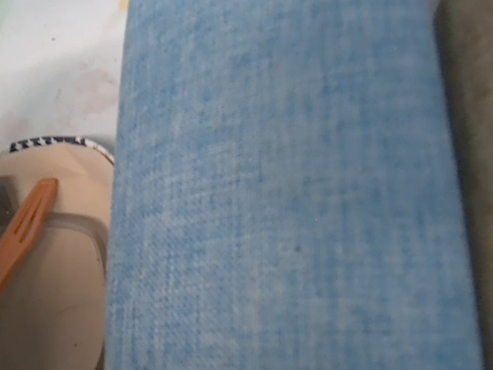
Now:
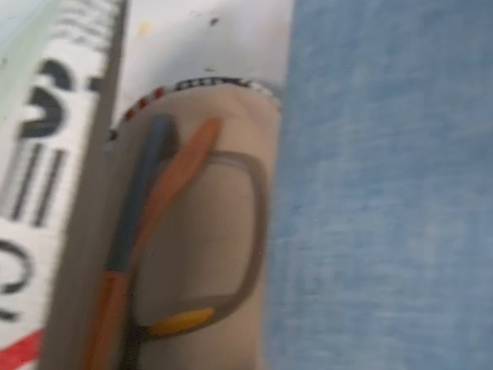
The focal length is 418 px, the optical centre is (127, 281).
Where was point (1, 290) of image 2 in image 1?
moved
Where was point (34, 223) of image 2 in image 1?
moved
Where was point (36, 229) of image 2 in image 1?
moved
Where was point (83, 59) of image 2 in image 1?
moved
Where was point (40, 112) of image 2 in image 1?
moved
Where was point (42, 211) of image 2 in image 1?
moved
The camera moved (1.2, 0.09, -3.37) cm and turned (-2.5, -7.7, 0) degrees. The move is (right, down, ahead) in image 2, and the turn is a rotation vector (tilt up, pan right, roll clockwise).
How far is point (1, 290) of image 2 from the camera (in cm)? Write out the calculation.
Same point in image 1: it moved, so can't triangulate
Depth by eye ≈ 6.0 cm
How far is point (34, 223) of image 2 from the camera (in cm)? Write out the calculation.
Same point in image 1: it moved, so can't triangulate
Depth by eye ≈ 6.2 cm
